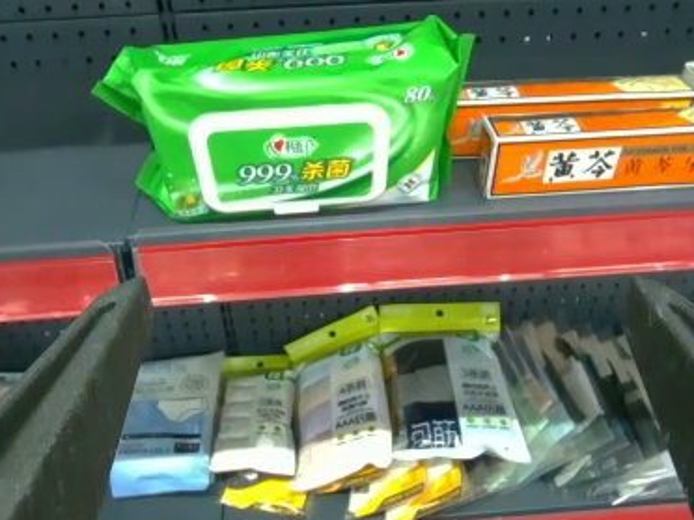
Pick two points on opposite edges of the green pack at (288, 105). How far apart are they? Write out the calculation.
True size ≈ 10.5 cm
Opposite edges: (281, 36), (299, 212)
Apparent size = √((299 - 281)² + (212 - 36)²) = 177 px
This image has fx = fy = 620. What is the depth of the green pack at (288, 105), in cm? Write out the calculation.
Depth = focal length × true size / apparent size = 620 × 10.5 / 177 = 36.8 cm
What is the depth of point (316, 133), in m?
0.351
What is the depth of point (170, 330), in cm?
81.5
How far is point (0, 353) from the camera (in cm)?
84.1
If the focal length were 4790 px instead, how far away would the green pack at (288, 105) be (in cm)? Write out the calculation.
Depth = focal length × true size / apparent size = 4790 × 10.5 / 177 = 284.2 cm
